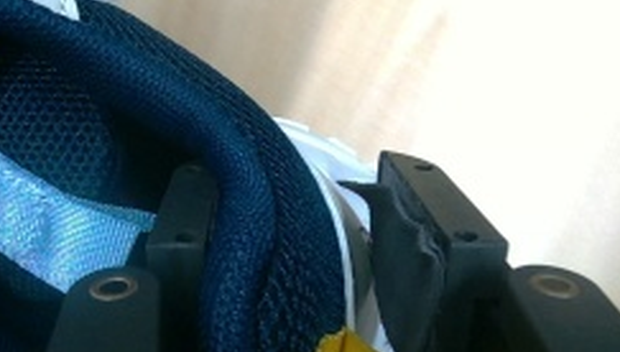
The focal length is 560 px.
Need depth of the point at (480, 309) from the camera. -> Approximately 3.4 in.
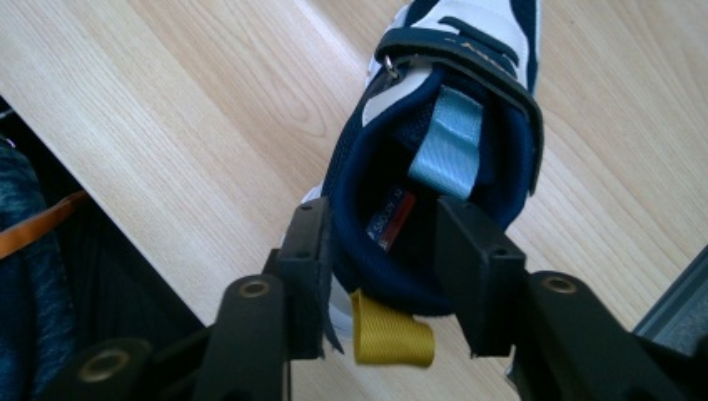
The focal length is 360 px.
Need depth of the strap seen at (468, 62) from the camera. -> Approximately 5.0 in.
